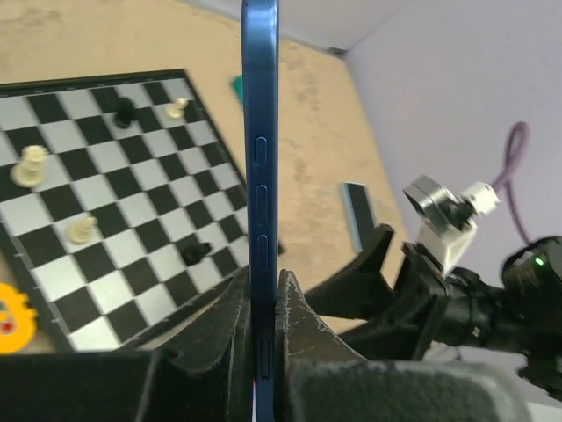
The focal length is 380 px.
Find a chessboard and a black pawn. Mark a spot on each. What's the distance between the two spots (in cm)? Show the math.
Chessboard: pixel (146, 175), depth: about 46.3 cm
Black pawn: pixel (125, 114), depth: about 45.1 cm
Offset across the image: about 7.5 cm
Depth offset = 46.3 - 45.1 = 1.2 cm
Total distance = sqrt(offset across the image^2 + depth offset^2) = sqrt(7.5^2 + 1.2^2) = 7.6 cm
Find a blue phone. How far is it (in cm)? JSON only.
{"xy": [255, 85], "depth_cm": 8.2}
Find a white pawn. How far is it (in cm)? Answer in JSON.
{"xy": [26, 171], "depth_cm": 36.1}
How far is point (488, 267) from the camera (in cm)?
75.6
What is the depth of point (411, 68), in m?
0.860
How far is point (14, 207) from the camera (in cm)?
36.2
